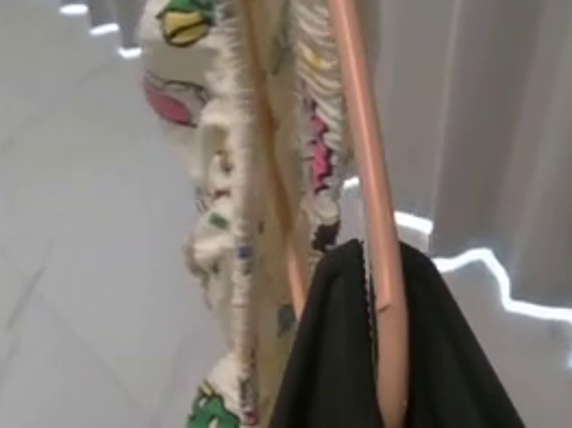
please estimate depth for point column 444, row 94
It's 1314 mm away.
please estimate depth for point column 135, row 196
It's 1705 mm away.
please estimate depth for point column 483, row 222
It's 1459 mm away.
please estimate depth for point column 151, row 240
It's 1596 mm away.
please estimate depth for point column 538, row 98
It's 1217 mm away.
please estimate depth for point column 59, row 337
It's 1405 mm away.
